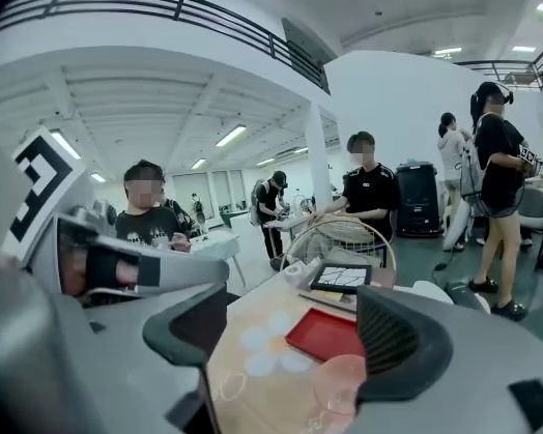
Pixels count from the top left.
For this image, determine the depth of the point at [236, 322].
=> Roughly 0.36 meters
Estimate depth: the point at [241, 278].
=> Roughly 2.16 meters
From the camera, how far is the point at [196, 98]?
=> Roughly 1.91 meters
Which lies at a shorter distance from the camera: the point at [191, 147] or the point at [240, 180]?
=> The point at [191, 147]
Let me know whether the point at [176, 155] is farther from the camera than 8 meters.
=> No
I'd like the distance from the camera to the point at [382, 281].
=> Roughly 0.32 meters
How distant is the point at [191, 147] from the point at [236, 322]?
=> Roughly 4.24 meters
